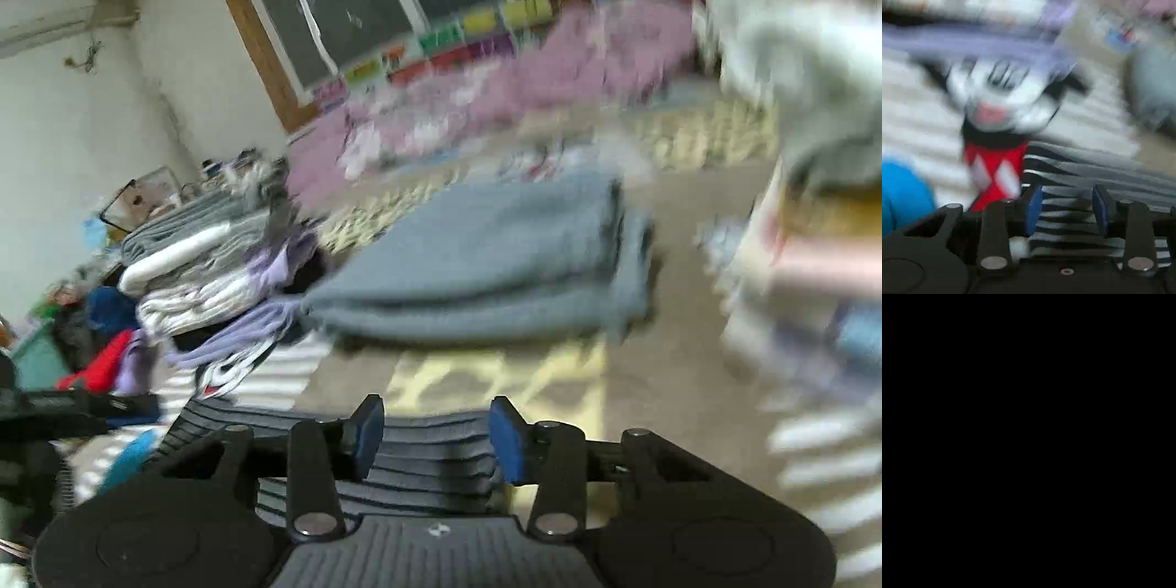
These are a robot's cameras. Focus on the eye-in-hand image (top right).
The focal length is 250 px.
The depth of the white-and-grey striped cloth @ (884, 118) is 6.2 in.
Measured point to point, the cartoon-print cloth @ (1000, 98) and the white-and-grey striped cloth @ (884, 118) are 4.0 in apart.
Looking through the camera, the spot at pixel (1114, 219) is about 3.6 in away.
